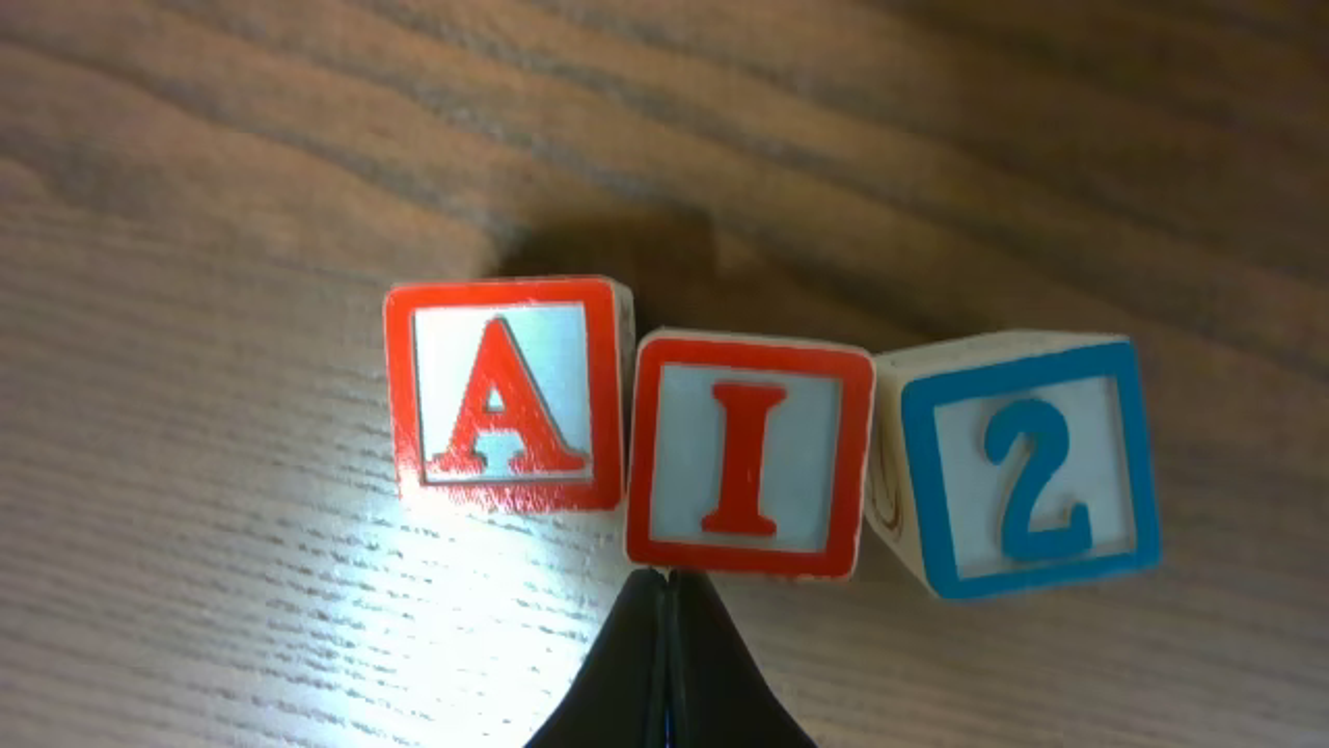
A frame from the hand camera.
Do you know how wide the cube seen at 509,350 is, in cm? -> 3.0 centimetres
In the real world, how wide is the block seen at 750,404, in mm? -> 29 millimetres
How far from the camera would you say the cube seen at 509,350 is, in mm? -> 85 millimetres
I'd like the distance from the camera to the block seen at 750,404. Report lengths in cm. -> 8.4 centimetres
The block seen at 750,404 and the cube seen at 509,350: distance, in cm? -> 3.1 centimetres
